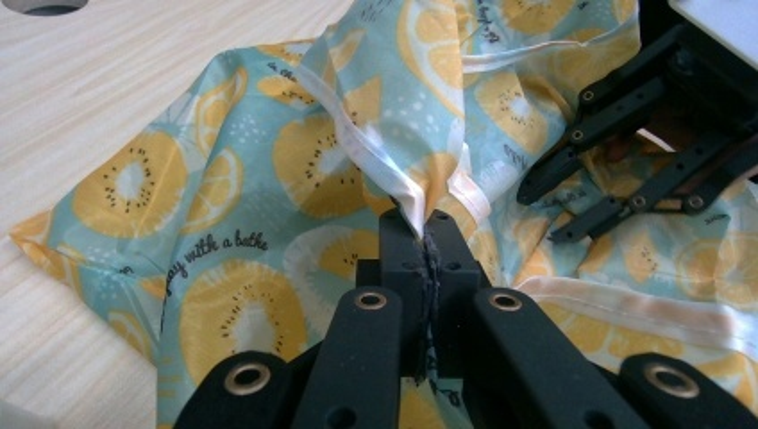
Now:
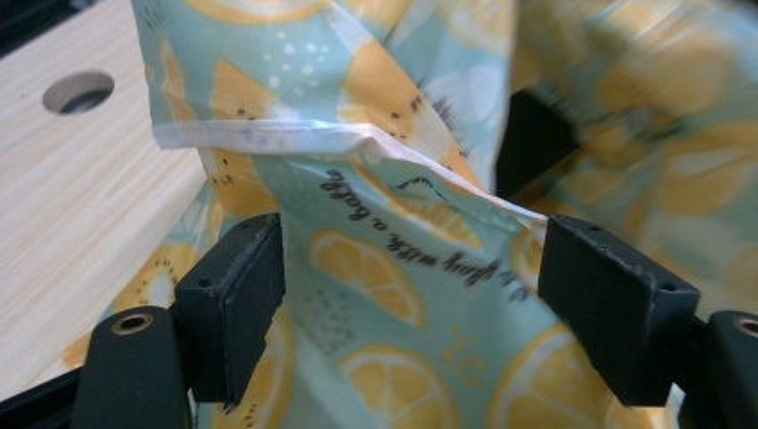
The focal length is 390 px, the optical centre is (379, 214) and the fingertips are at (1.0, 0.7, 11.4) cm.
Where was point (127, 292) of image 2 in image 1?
[94, 177]
